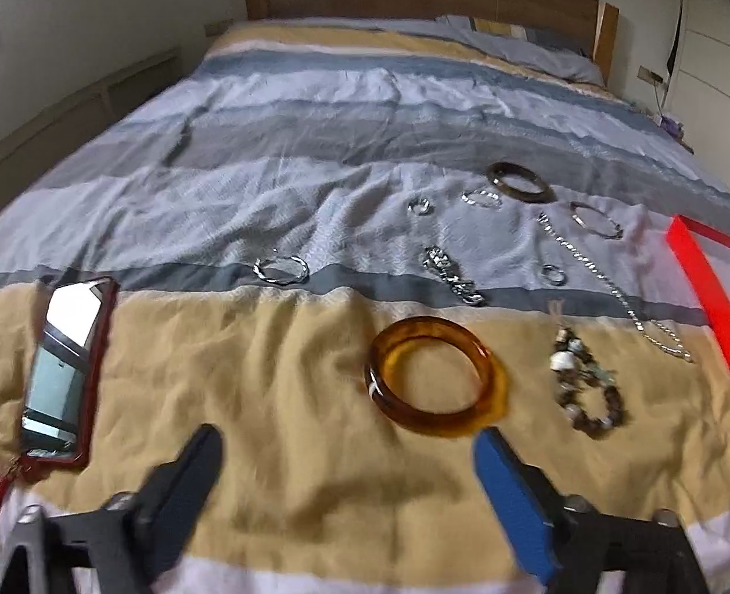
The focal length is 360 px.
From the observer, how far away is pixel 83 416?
0.177 metres

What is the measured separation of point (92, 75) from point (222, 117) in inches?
45.70

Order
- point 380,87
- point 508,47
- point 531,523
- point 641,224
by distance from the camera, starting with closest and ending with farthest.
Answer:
point 531,523 < point 641,224 < point 380,87 < point 508,47

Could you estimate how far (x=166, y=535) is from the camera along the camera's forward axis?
2.44 inches

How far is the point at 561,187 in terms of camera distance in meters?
0.374

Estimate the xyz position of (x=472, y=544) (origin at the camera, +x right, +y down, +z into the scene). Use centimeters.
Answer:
(5.1, 11.2, 13.0)

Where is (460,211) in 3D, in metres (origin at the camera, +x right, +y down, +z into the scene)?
(0.087, -0.080, 0.315)

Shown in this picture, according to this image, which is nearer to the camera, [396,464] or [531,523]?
[531,523]

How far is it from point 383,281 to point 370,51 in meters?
1.134

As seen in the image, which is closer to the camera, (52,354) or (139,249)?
(52,354)

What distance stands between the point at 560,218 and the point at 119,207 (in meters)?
0.461

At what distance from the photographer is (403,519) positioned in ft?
0.476

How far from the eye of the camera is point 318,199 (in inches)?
12.39

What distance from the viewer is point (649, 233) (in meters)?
0.332

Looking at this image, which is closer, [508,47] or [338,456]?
[338,456]

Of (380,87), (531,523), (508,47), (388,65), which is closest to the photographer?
(531,523)

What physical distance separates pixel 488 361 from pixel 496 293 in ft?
0.217

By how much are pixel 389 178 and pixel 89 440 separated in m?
0.347

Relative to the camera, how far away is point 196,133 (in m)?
0.465

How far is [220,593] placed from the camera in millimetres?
110

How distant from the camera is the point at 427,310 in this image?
0.768 feet

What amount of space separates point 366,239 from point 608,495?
0.241 m

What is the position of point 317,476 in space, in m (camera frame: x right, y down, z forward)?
(-0.022, 0.086, 0.156)
